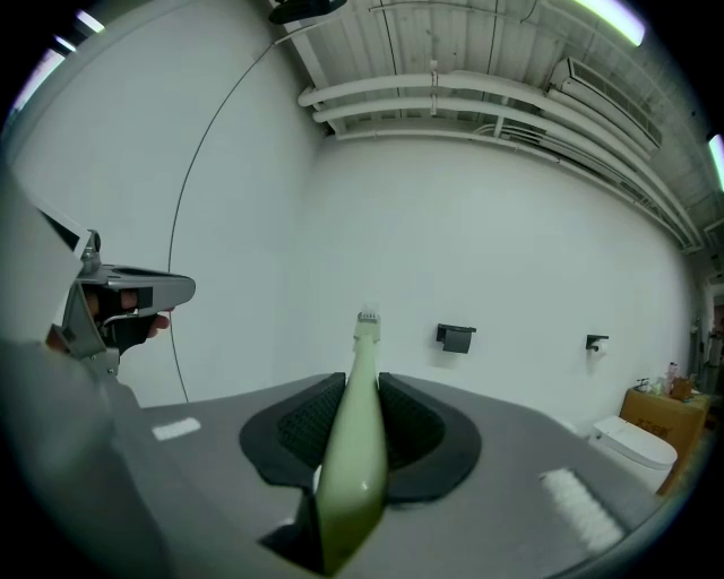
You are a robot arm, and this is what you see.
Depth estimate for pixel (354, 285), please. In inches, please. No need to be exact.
40 inches.
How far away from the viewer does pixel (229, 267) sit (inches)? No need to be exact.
29 inches.
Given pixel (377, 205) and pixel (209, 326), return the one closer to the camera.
Pixel (209, 326).
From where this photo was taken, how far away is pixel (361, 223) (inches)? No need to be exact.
42 inches.
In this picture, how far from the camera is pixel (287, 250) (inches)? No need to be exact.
46 inches.
